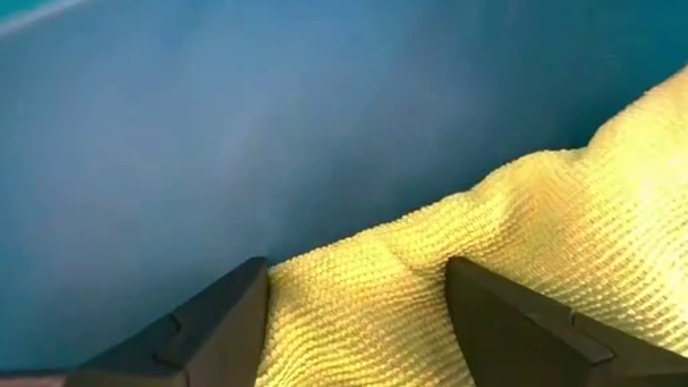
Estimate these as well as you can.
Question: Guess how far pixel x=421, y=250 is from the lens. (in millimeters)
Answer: 106 mm

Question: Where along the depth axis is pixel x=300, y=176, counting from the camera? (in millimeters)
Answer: 120 mm

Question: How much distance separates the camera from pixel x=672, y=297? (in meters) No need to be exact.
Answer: 0.10 m

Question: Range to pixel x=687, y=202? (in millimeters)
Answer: 109 mm

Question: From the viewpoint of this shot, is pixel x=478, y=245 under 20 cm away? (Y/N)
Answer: Y

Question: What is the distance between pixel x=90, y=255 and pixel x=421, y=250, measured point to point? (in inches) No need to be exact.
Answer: 4 in

